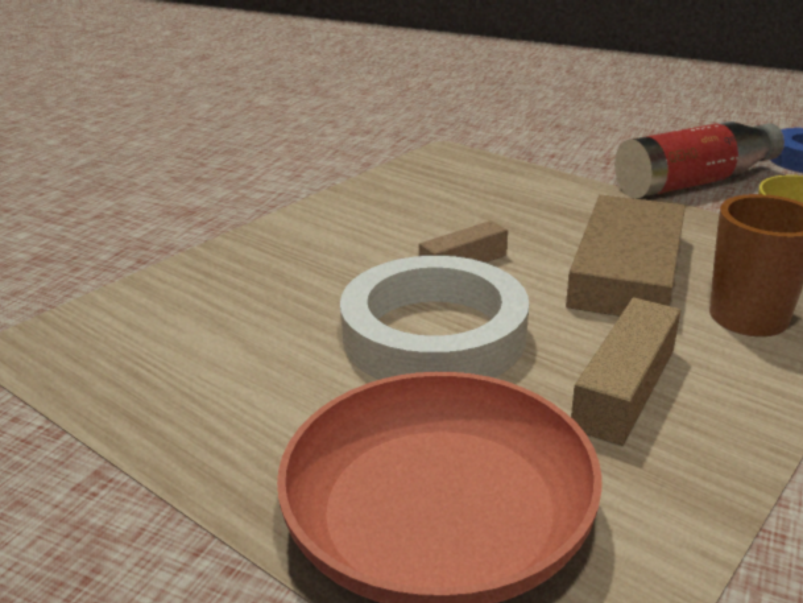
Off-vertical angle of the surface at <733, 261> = 4°
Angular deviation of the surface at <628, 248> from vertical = 90°
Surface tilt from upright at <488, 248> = 0°
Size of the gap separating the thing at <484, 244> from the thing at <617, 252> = 5.1 centimeters
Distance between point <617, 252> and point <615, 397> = 15.2 centimeters
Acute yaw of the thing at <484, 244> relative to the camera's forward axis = 57°
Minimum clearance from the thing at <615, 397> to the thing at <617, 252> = 2.3 centimeters
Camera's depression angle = 31°
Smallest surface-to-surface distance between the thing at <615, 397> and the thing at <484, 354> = 4.6 centimeters
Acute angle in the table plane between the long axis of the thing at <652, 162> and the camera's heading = 67°
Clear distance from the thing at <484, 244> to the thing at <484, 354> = 1.1 centimeters
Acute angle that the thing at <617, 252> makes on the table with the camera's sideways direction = 70°
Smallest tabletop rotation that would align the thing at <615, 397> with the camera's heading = 31°
